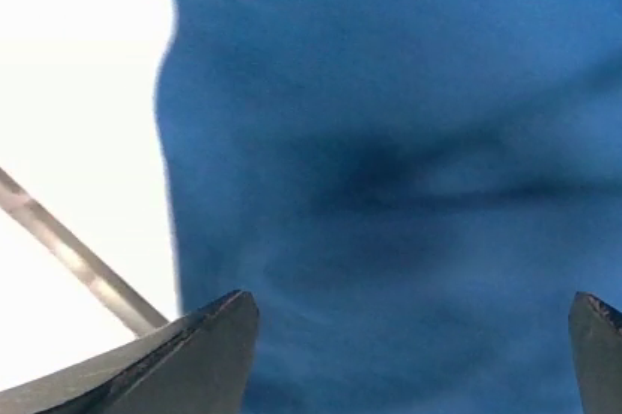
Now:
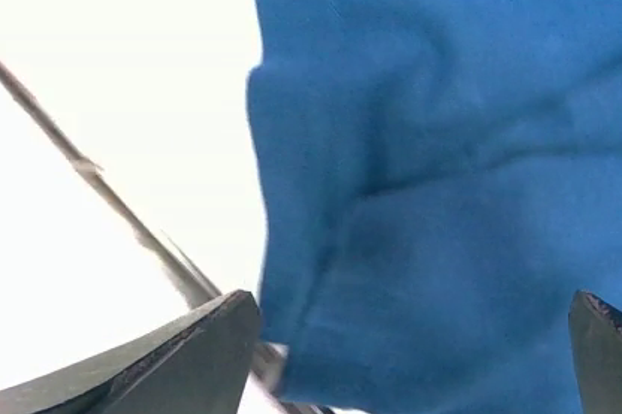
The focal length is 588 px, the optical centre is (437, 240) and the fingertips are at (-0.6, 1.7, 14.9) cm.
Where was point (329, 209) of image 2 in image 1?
[244, 230]
